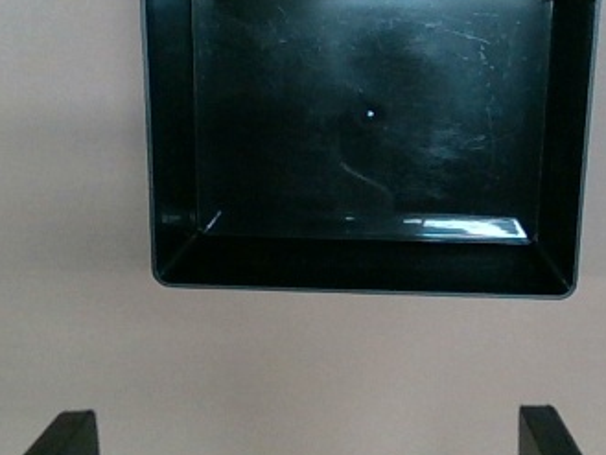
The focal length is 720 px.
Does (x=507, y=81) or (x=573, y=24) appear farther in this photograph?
(x=507, y=81)

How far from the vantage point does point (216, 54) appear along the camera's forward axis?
0.607m

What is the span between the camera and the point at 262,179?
634mm

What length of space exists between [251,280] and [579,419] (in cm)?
34.2

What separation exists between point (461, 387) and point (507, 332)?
0.225 ft

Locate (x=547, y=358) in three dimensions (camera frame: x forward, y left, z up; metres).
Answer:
(0.648, -0.224, -0.119)

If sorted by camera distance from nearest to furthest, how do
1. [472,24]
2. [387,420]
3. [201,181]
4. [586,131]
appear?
[586,131] < [472,24] < [201,181] < [387,420]

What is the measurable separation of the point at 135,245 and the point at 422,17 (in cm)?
32.8

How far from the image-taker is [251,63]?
605 mm

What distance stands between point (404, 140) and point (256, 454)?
1.100 feet

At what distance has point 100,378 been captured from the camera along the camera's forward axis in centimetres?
70.9

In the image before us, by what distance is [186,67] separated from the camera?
59.8 cm

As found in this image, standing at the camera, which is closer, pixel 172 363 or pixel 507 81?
pixel 507 81

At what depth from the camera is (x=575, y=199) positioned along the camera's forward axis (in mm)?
522

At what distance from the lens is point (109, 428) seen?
721 millimetres

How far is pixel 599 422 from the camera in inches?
25.97

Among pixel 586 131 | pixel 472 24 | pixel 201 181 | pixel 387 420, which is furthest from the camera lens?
pixel 387 420

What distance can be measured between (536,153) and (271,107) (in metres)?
0.232

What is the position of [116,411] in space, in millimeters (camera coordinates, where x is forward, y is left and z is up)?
(716, 177, -175)

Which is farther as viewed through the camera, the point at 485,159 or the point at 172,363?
the point at 172,363

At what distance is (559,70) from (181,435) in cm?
48.5

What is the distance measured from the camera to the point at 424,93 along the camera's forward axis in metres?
0.593

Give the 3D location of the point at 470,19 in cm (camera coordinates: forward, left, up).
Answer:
(57.0, -13.9, 17.3)
